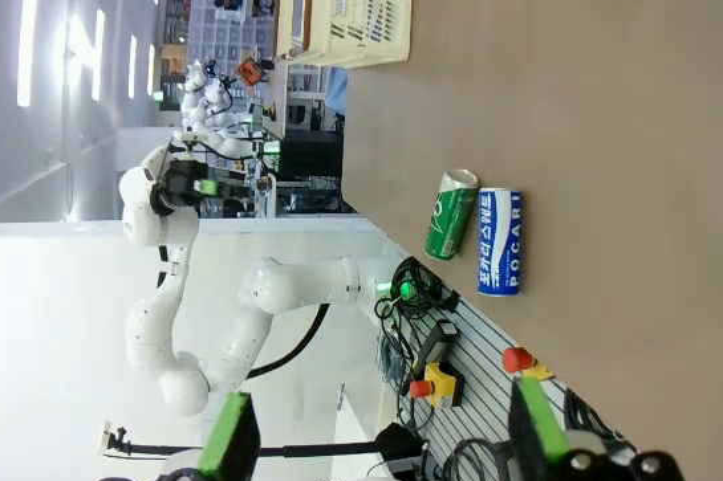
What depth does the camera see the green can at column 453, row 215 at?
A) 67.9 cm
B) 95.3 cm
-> A) 67.9 cm
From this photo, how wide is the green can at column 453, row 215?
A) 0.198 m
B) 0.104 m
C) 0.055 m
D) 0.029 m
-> C) 0.055 m
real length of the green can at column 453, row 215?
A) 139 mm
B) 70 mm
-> A) 139 mm
